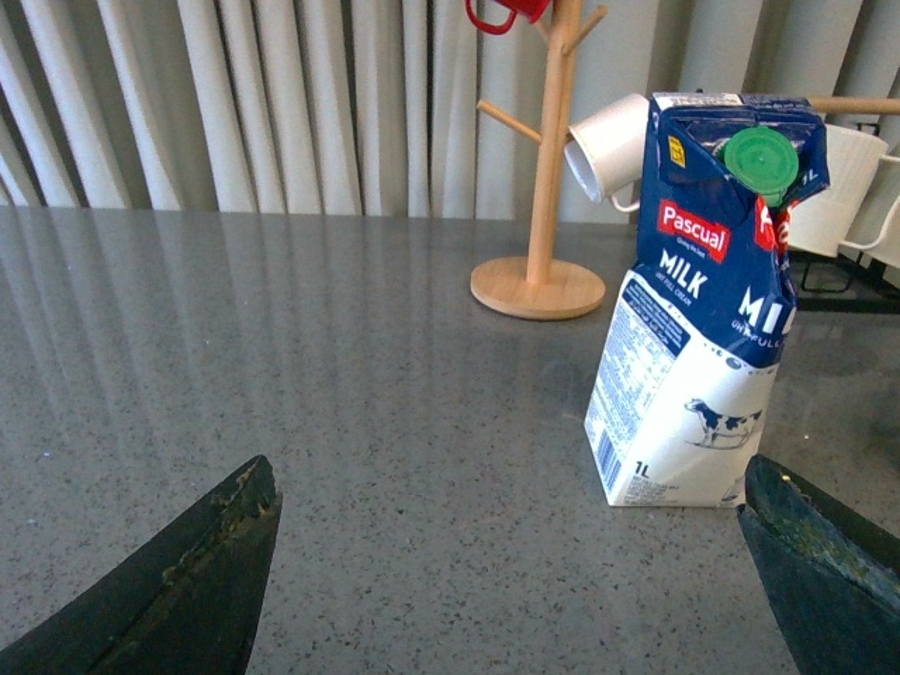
Input: Compared with the jaws, is the wooden mug tree seen at x=536, y=287 on the left or the right?
Output: Right
Input: After a 290 millimetres push forward along its pointing axis, is the end effector still shy of the green cap seen at x=761, y=158? Answer yes or no.
Output: No
Input: What's the left-right and up-down distance between where the gripper is pointing and the green cap seen at x=761, y=158? No need to be exact. Write numbers in words.
Output: Right by one hundred fourteen millimetres / up by twenty-four millimetres
